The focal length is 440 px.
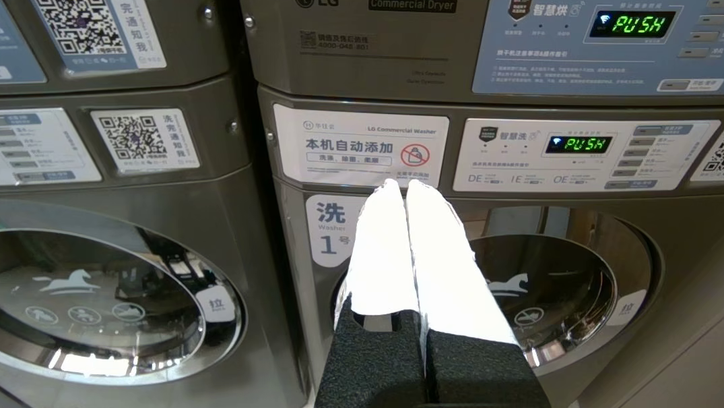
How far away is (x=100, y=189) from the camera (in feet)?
1.814

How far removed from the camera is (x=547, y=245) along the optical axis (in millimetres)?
631

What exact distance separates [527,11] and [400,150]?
0.607 feet

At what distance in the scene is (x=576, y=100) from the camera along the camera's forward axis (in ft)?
1.450

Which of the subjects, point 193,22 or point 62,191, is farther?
point 62,191

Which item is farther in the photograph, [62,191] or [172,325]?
[172,325]

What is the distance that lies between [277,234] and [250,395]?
0.526m

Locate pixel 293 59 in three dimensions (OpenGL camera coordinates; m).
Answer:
(-0.065, 0.139, -0.427)

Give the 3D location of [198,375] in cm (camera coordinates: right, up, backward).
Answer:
(-34.5, -36.1, -92.6)

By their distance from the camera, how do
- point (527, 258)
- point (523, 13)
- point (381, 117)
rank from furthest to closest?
point (527, 258)
point (381, 117)
point (523, 13)

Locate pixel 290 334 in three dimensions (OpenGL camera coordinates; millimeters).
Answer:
(-147, -269, -907)

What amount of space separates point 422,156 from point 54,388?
972mm

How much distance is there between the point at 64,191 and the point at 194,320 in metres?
0.342

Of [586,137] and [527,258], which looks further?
[527,258]

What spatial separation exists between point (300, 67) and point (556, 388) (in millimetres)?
903

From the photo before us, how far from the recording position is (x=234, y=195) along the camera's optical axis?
0.596 m

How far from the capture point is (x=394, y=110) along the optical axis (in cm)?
45.8

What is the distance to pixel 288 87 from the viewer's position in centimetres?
44.9

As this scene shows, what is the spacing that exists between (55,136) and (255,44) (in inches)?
10.05

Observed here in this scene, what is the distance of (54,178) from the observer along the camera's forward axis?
0.532 meters

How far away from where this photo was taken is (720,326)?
782 millimetres

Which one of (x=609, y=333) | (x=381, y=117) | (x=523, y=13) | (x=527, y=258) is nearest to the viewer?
(x=523, y=13)

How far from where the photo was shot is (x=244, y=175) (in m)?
0.587
